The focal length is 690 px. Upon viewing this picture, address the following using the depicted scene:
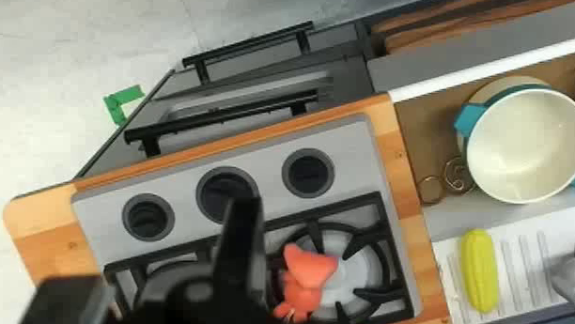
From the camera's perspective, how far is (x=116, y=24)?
48.19 inches

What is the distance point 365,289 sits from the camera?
26.81 inches

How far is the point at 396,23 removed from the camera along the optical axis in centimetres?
106.9

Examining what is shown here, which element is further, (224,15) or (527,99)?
(224,15)

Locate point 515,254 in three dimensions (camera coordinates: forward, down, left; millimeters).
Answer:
(679, 92, -229)

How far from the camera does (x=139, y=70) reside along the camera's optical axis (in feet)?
4.11

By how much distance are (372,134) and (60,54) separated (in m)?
0.80

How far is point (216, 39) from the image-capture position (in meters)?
1.23

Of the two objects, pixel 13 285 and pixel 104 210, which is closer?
pixel 104 210

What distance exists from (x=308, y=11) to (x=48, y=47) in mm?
462

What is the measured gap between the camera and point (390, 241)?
656 millimetres

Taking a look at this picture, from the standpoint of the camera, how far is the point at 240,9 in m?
1.21

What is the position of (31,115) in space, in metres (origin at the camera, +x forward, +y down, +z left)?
(1.291, -0.085, 0.462)

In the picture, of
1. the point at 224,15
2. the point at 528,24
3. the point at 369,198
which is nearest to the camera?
the point at 369,198

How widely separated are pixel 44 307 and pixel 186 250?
57.5cm

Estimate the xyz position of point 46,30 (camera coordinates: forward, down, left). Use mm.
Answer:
(1234, -230, 418)

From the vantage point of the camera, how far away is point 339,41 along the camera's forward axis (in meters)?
1.07

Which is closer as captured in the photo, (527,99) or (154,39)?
(527,99)

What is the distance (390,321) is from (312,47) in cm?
54.5

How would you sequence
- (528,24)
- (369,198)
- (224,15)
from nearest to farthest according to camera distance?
1. (369,198)
2. (528,24)
3. (224,15)

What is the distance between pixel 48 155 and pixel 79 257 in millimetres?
665

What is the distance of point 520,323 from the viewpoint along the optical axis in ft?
2.31

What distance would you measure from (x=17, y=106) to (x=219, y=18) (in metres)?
0.40
